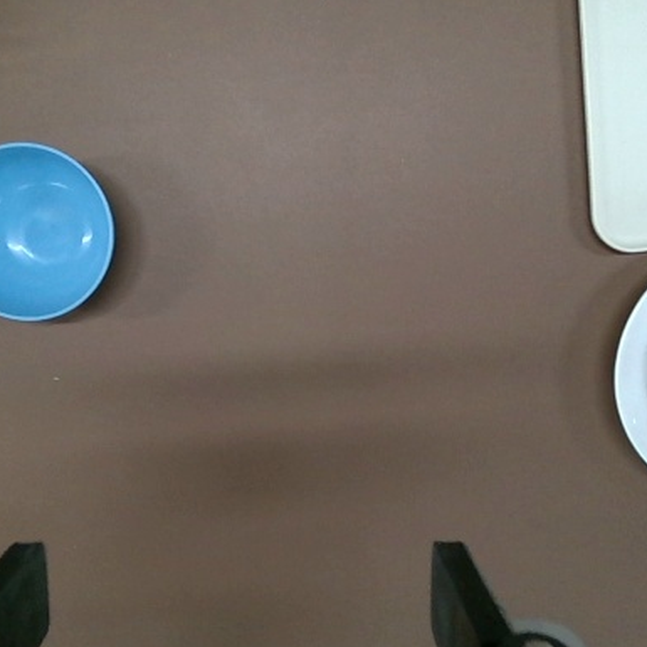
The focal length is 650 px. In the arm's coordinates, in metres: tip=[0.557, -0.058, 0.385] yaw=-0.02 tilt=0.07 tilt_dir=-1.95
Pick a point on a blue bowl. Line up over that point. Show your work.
Blue bowl: at (26, 219)
Where the gripper would land: (281, 314)
Offset right in the picture ≈ -0.206 m
Offset up in the picture ≈ 0.084 m
Picture right, in the arm's axes = (cos(yaw), sin(yaw)) = (cos(-0.02), sin(-0.02)) = (1.000, -0.020)
Picture up, in the arm's axes = (-sin(yaw), cos(yaw)) = (0.020, 1.000)
Move = offset right * picture right + offset up * picture up = -0.206 * (1.000, -0.020) + 0.084 * (0.020, 1.000) = (-0.204, 0.088) m
Goal = tip + move = (0.557, -0.058) + (-0.204, 0.088) = (0.353, 0.030) m
Distance to move = sqrt((-0.204)^2 + 0.088^2) = 0.222 m
Lined up before the move (within 0.02 m)? 0.222 >= 0.02, so no
